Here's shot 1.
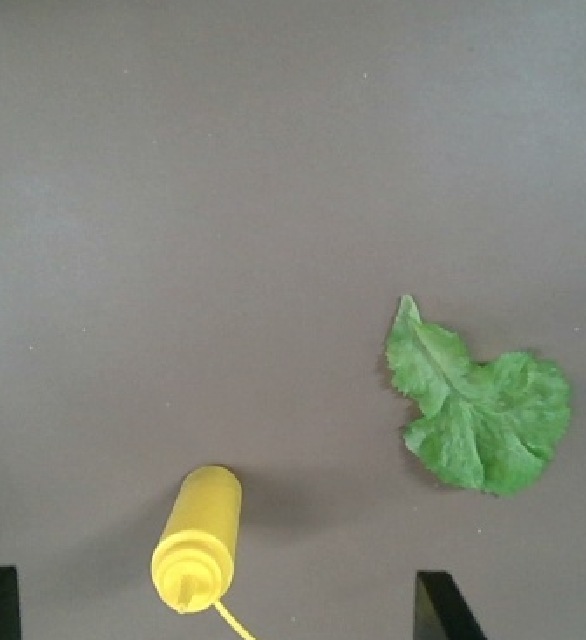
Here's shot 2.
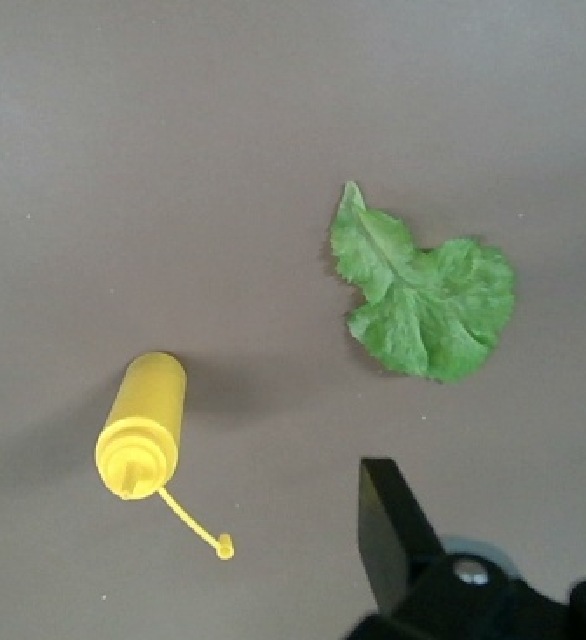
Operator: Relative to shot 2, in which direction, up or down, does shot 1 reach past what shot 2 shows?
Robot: up
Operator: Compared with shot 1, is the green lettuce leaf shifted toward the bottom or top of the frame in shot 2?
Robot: top
